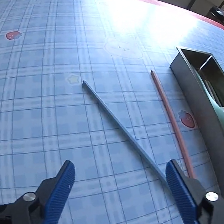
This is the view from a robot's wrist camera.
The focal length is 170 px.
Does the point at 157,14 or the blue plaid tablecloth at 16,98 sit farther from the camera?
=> The point at 157,14
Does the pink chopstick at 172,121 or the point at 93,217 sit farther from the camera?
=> The pink chopstick at 172,121
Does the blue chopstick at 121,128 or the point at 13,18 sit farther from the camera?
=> The point at 13,18
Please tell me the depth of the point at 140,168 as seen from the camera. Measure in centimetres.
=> About 17.6 centimetres
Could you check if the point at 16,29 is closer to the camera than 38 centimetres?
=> Yep
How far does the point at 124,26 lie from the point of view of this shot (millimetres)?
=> About 306 millimetres
